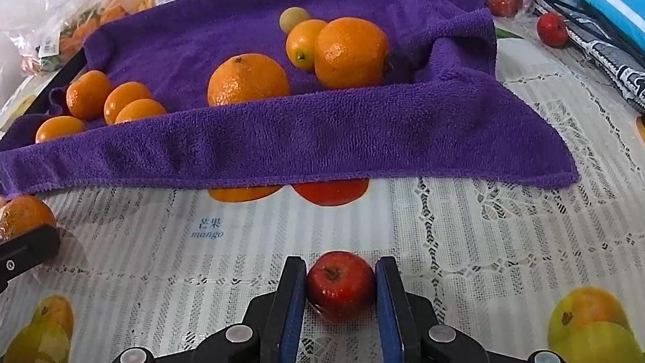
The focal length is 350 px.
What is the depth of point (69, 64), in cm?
25.2
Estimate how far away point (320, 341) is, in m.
0.112
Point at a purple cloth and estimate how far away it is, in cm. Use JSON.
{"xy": [439, 117], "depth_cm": 13.5}
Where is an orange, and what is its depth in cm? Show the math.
Location: (351, 47)
Endpoints: (315, 53), (386, 53)
Size in the image = 386 − 315 = 71 px
Real size ≈ 3.6 cm
Depth = focal length × real size ÷ size in the image = 350 × 3.6 ÷ 71 = 17.7 cm
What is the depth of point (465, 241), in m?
0.130
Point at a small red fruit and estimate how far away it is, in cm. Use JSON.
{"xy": [341, 280], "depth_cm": 10.7}
